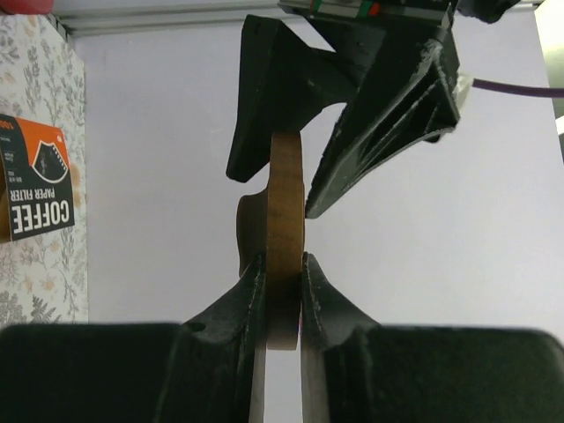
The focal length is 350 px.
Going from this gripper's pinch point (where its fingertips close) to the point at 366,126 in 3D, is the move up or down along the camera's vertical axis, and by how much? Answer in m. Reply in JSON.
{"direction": "up", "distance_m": 0.054}

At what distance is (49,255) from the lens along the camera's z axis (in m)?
0.494

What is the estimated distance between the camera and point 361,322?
0.075m

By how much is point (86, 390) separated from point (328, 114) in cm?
67.1

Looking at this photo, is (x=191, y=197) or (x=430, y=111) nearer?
(x=430, y=111)

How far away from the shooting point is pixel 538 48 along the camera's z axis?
0.712 metres

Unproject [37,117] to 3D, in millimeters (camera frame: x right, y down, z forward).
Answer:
(-361, -142, 496)

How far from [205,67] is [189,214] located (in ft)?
0.957

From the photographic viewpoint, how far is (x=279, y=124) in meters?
0.182

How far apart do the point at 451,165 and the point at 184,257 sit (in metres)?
0.534

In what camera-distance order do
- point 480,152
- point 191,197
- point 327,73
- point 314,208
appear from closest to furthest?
point 314,208
point 327,73
point 191,197
point 480,152

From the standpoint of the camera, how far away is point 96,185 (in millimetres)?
625

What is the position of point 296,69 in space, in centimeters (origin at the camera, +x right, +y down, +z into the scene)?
(0.6, -7.4, 17.4)

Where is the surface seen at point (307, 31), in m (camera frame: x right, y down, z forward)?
(0.043, -0.366, 0.682)

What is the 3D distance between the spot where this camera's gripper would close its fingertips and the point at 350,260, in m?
0.503

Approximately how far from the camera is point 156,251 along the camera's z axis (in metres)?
0.614

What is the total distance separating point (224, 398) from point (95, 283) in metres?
0.639

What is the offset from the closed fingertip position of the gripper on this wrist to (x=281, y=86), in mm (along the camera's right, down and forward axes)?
(0, -83, 22)

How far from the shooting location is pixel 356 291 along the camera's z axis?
0.628 meters

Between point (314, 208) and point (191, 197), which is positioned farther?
point (191, 197)

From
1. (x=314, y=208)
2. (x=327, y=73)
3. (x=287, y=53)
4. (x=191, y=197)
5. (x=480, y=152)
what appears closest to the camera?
(x=314, y=208)

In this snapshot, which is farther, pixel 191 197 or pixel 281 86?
pixel 191 197

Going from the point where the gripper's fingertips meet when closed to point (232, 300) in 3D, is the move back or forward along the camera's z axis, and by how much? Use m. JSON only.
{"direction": "back", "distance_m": 0.059}

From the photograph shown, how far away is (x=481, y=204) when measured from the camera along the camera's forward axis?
660 millimetres

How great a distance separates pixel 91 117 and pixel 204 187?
255 millimetres

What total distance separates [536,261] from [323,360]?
773mm

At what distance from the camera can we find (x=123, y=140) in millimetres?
641
